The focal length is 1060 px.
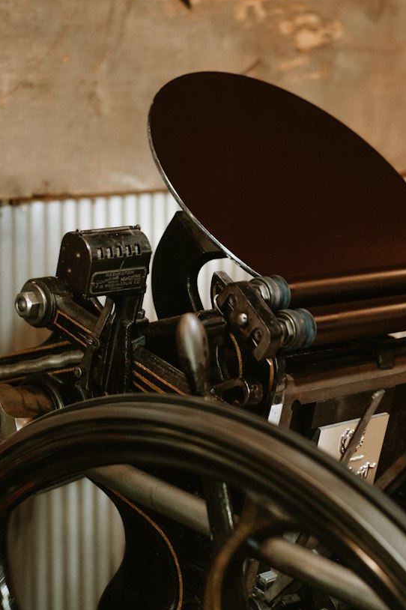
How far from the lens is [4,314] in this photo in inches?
85.2

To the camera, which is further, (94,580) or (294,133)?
(94,580)

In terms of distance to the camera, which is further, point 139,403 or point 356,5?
point 356,5

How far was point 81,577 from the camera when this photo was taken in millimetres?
2350

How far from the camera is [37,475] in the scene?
3.93 ft

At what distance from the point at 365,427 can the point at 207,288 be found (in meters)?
1.00

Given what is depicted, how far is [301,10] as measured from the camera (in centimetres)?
253

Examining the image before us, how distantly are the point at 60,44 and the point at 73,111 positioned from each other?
0.14 metres

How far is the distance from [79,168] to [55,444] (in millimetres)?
1167

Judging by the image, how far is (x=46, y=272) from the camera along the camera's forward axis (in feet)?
7.26

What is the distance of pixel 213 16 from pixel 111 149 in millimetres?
400

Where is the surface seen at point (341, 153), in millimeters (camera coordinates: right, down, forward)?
(238, -258, 1791)

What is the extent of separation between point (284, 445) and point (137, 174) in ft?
4.65

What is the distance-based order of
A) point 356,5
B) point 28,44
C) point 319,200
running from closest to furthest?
point 319,200 < point 28,44 < point 356,5

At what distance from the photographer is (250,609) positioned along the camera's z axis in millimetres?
1374

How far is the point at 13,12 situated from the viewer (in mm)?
2116

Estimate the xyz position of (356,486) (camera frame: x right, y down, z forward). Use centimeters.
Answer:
(14, 17, 96)

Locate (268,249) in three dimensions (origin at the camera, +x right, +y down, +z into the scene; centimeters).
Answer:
(10, -8, 153)

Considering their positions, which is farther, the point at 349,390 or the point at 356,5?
the point at 356,5

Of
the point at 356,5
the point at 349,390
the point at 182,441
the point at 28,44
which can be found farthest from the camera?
the point at 356,5

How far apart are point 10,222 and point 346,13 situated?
3.42ft

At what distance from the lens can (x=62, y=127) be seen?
2.21 meters

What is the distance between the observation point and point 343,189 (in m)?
1.73
